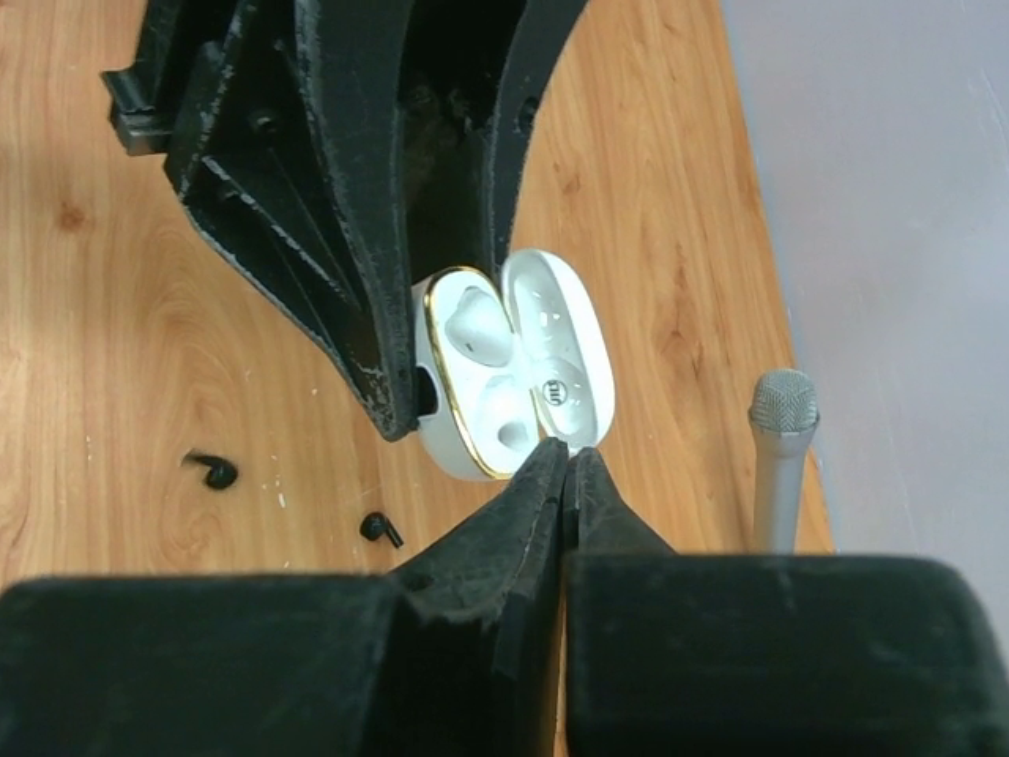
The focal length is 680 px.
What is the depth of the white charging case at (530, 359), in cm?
16.0
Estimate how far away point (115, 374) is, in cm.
37.7
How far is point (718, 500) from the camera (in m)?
0.60
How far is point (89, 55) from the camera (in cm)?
40.3
